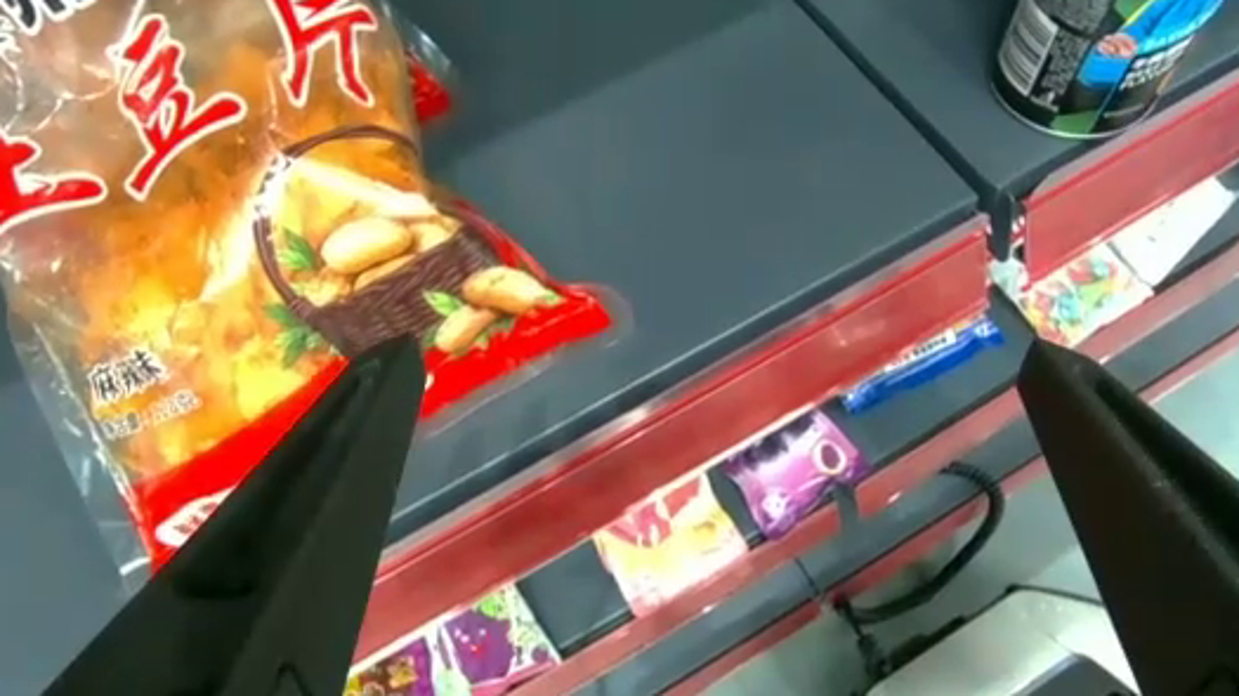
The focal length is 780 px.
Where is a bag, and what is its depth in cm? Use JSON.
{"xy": [223, 220], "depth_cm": 23.4}
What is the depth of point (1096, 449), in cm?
10.9
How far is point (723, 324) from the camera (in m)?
0.29
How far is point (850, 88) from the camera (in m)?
0.33
